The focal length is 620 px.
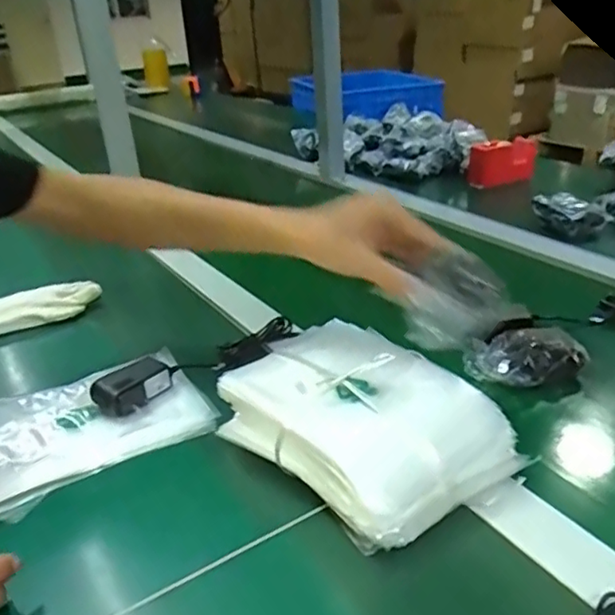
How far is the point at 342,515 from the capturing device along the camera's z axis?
45.5 cm

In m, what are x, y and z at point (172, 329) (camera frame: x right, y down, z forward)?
(-0.201, 0.033, 0.927)

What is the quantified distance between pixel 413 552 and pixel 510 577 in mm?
70

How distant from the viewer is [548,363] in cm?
63.7

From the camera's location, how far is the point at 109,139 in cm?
106.0

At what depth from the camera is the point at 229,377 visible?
0.565 m

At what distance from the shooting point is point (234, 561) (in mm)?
452

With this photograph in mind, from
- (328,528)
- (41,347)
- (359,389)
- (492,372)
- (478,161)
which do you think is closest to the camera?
(328,528)

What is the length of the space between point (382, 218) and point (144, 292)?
0.437 meters

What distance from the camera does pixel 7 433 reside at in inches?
23.45

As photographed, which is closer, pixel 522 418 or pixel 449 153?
pixel 522 418

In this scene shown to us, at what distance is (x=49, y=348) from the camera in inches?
31.99

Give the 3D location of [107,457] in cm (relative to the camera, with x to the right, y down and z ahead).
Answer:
(-18.0, 13.5, 56.0)

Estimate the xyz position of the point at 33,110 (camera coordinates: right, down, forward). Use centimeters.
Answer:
(-110.8, -79.6, 251.1)

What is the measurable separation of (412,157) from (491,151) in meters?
0.172

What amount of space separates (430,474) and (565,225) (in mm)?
654

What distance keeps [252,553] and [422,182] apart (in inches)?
39.77

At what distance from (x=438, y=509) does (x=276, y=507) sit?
155mm

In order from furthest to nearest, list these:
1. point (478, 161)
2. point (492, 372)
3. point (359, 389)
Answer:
point (478, 161) > point (492, 372) > point (359, 389)

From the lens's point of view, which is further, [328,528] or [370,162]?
[370,162]

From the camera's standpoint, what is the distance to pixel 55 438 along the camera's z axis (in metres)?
0.585

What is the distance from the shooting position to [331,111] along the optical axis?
1.329 metres
